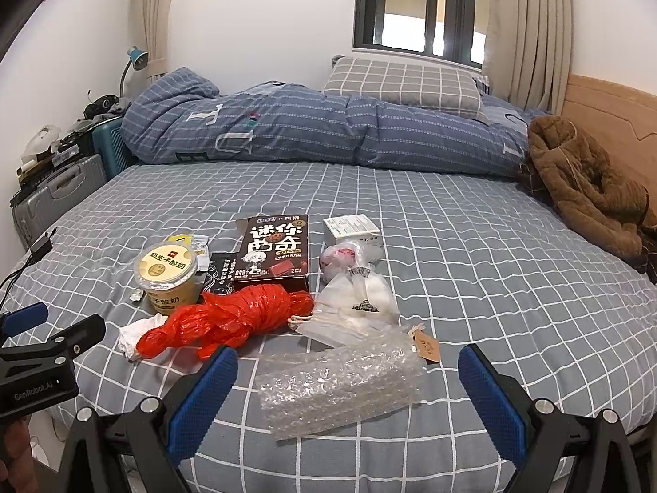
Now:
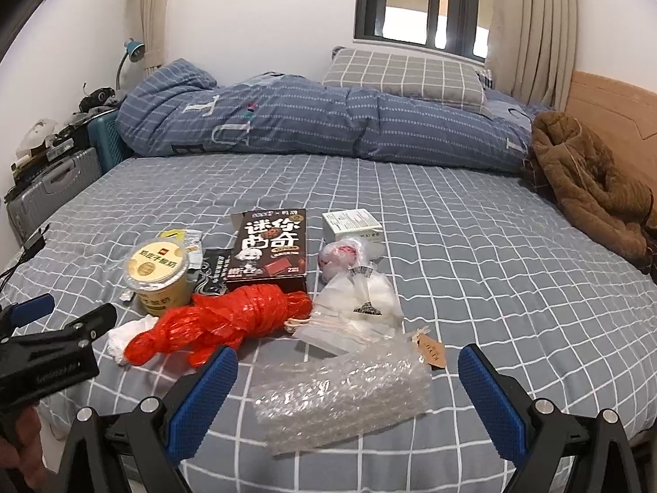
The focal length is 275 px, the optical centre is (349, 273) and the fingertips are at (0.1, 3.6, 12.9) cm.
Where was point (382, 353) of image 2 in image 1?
[377, 344]
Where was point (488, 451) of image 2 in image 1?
[482, 442]
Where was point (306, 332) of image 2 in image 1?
[308, 328]
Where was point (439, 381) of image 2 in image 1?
[433, 374]
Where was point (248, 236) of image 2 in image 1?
[253, 240]
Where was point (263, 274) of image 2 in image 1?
[268, 275]
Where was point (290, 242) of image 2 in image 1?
[293, 245]
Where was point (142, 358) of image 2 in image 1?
[153, 352]
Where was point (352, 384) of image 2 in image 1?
[350, 372]
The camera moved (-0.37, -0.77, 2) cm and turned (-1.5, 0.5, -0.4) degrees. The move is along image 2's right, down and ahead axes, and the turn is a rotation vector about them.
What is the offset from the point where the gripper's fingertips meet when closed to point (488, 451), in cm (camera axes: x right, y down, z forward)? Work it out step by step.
Match in image 1: (482, 442)
Lens distortion: too large to triangulate
Depth by eye ≈ 18.5 cm
Right of the camera ≈ 12.5 cm
Down from the camera ≈ 16.1 cm
From the fingertips = (right, down, depth) − fingertips = (12.5, 16.1, 18.5) − (0.1, 3.6, 12.9) = (12.4, 12.5, 5.6) cm
Is that point where the fingertips would close? no
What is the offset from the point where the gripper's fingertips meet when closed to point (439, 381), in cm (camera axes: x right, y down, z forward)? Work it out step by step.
Match in image 1: (433, 374)
Lens distortion: too large to triangulate
Depth by eye ≈ 24.1 cm
Right of the camera ≈ 8.7 cm
Down from the camera ≈ 10.5 cm
From the fingertips = (right, down, depth) − fingertips = (8.7, 10.5, 24.1) − (0.1, 3.6, 12.9) = (8.6, 6.9, 11.2) cm
Is that point where the fingertips would close? no
